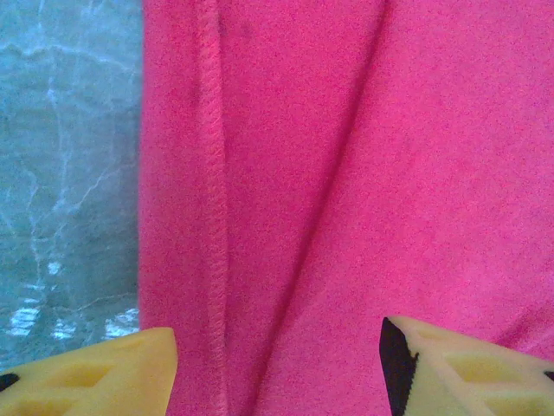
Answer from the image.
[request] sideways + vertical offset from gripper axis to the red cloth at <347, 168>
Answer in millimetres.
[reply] right 25 mm; up 31 mm
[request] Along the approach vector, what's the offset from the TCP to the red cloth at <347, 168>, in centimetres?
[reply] 5.0 cm
